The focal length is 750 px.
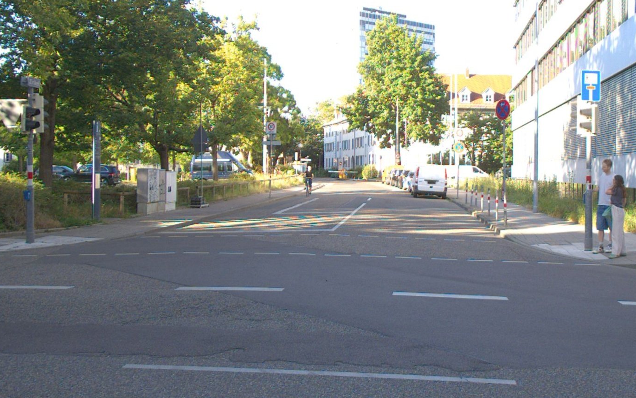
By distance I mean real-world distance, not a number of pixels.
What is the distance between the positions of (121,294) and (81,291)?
0.65 metres

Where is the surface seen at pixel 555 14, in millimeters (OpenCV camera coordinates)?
(14215, -10526, 43793)

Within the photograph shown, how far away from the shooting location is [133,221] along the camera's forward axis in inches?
928

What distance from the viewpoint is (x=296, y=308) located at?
8625mm

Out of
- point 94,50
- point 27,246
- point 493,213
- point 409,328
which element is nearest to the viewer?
point 409,328

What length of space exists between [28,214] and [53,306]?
36.5ft

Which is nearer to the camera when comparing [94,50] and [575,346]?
[575,346]

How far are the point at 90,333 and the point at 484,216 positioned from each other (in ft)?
65.0

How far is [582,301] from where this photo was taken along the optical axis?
362 inches

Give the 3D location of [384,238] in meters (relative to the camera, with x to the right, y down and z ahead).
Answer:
(1.58, 0.89, 17.71)

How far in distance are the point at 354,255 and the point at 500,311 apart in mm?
5989

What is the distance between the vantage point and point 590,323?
7.75 m

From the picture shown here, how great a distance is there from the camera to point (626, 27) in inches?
1072

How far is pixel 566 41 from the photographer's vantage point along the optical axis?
4139cm

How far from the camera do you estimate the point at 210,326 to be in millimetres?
7687

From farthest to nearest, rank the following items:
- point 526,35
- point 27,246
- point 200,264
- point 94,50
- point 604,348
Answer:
point 526,35 → point 94,50 → point 27,246 → point 200,264 → point 604,348

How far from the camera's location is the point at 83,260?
14.1 meters

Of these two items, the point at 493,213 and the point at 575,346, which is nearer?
the point at 575,346

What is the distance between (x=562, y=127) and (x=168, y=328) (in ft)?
125

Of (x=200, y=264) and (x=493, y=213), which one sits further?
(x=493, y=213)

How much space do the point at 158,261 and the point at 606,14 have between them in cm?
2514

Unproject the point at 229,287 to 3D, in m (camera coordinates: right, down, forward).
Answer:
(-1.17, 1.12, 10.12)

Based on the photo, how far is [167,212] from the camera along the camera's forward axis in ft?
90.3
